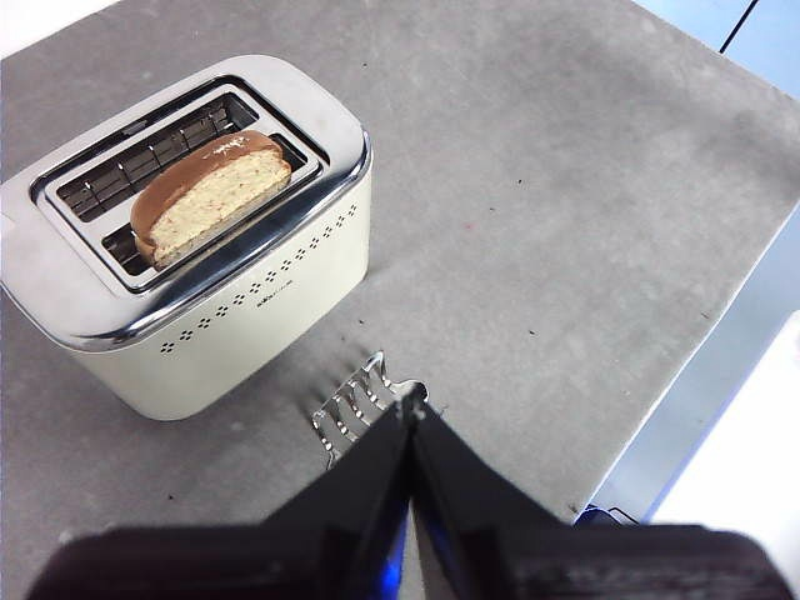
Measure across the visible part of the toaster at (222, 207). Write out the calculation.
Real size ≈ 25.0 cm
Edges: (48, 336), (351, 114)
Size in the image = sqrt((351 - 48)^2 + (336 - 114)^2) = 376 px
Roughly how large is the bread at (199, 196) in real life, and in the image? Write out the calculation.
Real size ≈ 10.3 cm
Edges: (135, 239), (277, 145)
Size in the image = sqrt((277 - 135)^2 + (239 - 145)^2) = 170 px
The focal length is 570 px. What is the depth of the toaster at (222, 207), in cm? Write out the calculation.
Distance from the camera = focal length * real size / size in the image = 570 * 25.0 / 376 = 37.9 cm
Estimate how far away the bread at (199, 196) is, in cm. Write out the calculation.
Distance from the camera = focal length * real size / size in the image = 570 * 10.3 / 170 = 34.5 cm
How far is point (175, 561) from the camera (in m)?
0.053
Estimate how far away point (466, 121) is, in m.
0.680
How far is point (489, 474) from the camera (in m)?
0.094
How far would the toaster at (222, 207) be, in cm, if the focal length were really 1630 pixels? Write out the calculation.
Distance from the camera = focal length * real size / size in the image = 1630 * 25.0 / 376 = 108.4 cm
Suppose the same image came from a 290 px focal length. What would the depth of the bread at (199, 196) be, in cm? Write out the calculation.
Distance from the camera = focal length * real size / size in the image = 290 * 10.3 / 170 = 17.6 cm
